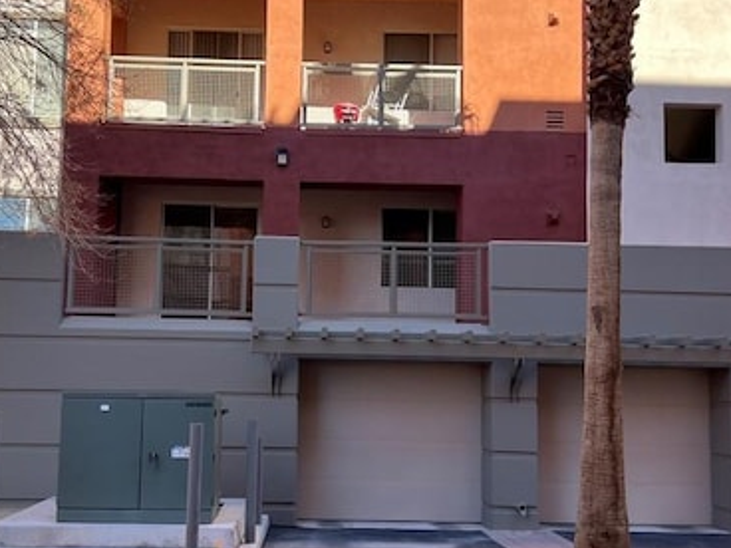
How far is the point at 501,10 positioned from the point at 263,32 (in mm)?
4454

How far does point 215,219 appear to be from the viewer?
1635 centimetres

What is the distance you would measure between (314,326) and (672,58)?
8458 mm

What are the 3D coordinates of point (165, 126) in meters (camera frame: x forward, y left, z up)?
(14.99, 3.34, 2.47)

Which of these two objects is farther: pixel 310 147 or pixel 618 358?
pixel 310 147

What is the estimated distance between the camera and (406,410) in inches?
533

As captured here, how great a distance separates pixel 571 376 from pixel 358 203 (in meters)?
5.10

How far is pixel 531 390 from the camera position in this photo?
1312cm

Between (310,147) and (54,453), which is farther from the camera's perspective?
(310,147)

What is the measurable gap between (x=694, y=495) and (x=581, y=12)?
829cm

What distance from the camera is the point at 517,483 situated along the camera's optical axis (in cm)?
1302

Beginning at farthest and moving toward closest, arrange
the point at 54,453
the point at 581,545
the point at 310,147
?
the point at 310,147
the point at 54,453
the point at 581,545

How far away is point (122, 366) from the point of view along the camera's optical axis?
42.1 ft

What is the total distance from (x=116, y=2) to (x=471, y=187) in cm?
666

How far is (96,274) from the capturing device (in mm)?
13365

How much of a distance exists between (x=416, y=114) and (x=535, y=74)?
7.01 ft

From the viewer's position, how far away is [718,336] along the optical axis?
13443 millimetres

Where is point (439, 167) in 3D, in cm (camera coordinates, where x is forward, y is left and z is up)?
(1547, -124, 179)

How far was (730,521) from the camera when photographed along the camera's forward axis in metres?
13.3

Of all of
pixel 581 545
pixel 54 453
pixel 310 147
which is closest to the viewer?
pixel 581 545

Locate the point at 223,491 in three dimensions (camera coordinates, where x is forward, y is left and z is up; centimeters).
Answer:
(1277, 202, -309)

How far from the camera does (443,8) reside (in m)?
17.3

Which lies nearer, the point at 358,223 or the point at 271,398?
the point at 271,398
